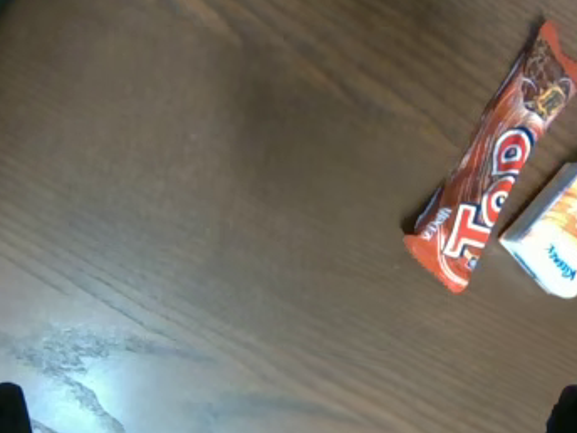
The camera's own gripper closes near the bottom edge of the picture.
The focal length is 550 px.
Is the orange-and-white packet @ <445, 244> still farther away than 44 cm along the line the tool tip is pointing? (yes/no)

no

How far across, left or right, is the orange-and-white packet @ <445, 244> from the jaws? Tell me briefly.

Close to 9.4 cm to the right.

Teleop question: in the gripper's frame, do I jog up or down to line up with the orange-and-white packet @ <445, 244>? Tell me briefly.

It's down.

